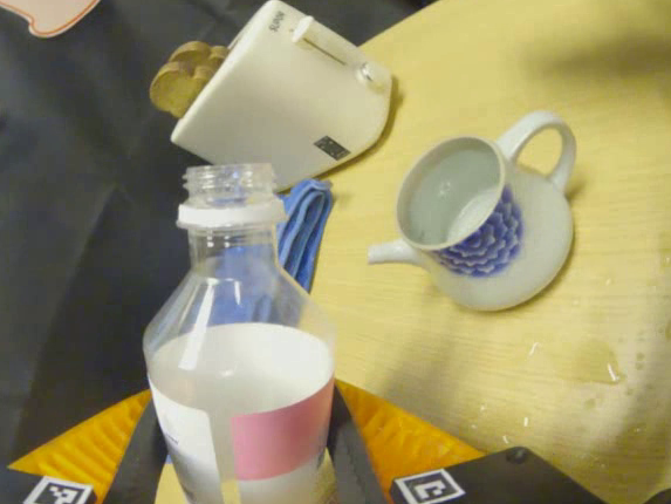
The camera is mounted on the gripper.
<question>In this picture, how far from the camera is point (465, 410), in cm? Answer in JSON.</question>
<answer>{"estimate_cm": 19}</answer>
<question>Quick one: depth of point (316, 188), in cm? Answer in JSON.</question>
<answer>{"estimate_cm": 37}</answer>
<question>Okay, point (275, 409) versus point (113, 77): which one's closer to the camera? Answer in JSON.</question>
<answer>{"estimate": "point (275, 409)"}</answer>
